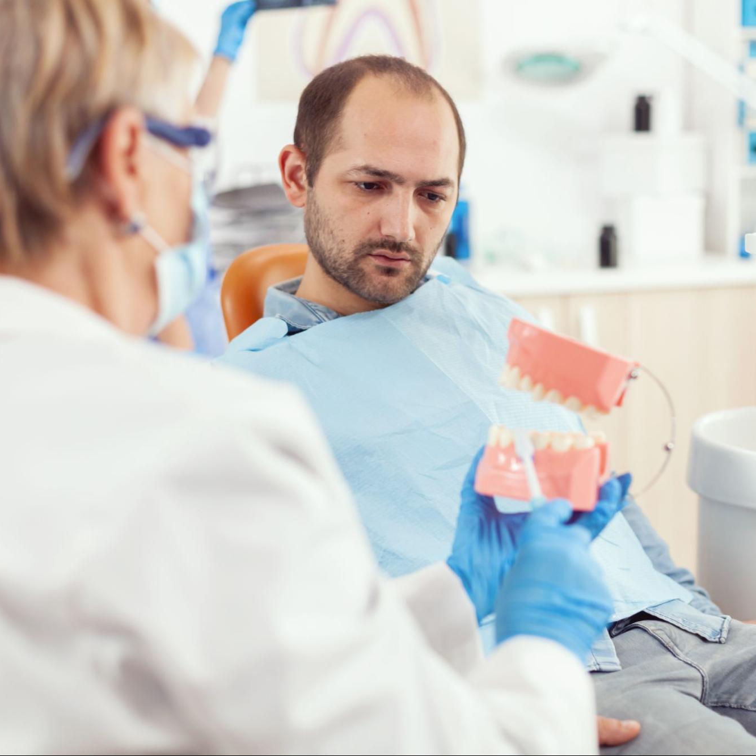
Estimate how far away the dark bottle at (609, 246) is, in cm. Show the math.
Endpoints: (607, 223), (608, 268)
Physical size ~ 13.2 cm
Size in pixels = sqrt((608 - 607)**2 + (268 - 223)**2) = 45 px
Focal length ~ 1060 px
Depth = focal length * physical size / size in pixels = 1060 * 13.2 / 45 = 310.9 cm
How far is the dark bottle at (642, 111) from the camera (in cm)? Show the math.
Endpoints: (643, 93), (642, 132)
Physical size ~ 11.9 cm
Size in pixels = sqrt((643 - 642)**2 + (132 - 93)**2) = 39 px
Depth = focal length * physical size / size in pixels = 1060 * 11.9 / 39 = 323.4 cm
